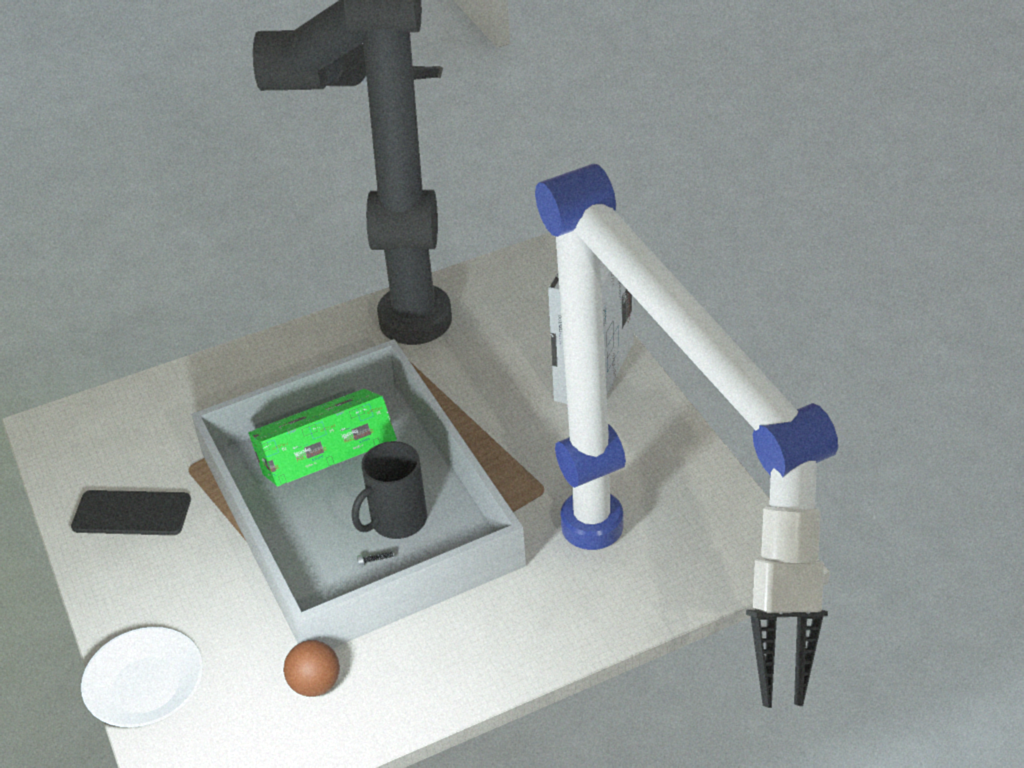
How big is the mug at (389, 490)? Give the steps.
Physical size ≈ 12.4 cm
Edges: (389, 441), (389, 537)
Size in the image = 537 − 441 = 96 px
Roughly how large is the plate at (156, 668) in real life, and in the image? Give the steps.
Physical size ≈ 14.2 cm
Edges: (86, 704), (197, 649)
Size in the image = √((197 − 86)² + (704 − 649)²) = 124 px
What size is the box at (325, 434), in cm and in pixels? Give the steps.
Physical size ≈ 18.0 cm
Edges: (258, 460), (387, 412)
Size in the image = √((387 − 258)² + (460 − 412)²) = 138 px
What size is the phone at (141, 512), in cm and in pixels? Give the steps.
Physical size ≈ 15.0 cm
Edges: (76, 511), (186, 514)
Size in the image = √((186 − 76)² + (514 − 511)²) = 110 px
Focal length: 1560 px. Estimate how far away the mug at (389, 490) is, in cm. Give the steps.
Distance = focal length × physical size ÷ size in the image = 1560 × 12.4 ÷ 96 = 201.5 cm
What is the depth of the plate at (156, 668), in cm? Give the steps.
Distance = focal length × physical size ÷ size in the image = 1560 × 14.2 ÷ 124 = 178.6 cm
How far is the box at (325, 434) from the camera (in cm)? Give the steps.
Distance = focal length × physical size ÷ size in the image = 1560 × 18.0 ÷ 138 = 203.5 cm
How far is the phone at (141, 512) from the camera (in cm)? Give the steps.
Distance = focal length × physical size ÷ size in the image = 1560 × 15.0 ÷ 110 = 212.7 cm
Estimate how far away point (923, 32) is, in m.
4.066
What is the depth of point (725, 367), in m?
1.635
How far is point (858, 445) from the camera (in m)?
3.015
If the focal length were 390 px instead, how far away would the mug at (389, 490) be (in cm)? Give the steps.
Distance = focal length × physical size ÷ size in the image = 390 × 12.4 ÷ 96 = 50.4 cm
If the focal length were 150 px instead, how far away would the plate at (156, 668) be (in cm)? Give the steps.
Distance = focal length × physical size ÷ size in the image = 150 × 14.2 ÷ 124 = 17.2 cm
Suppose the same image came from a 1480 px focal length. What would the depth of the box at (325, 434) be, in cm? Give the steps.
Distance = focal length × physical size ÷ size in the image = 1480 × 18.0 ÷ 138 = 193.0 cm
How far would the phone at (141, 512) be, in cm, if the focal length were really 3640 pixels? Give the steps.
Distance = focal length × physical size ÷ size in the image = 3640 × 15.0 ÷ 110 = 496.4 cm
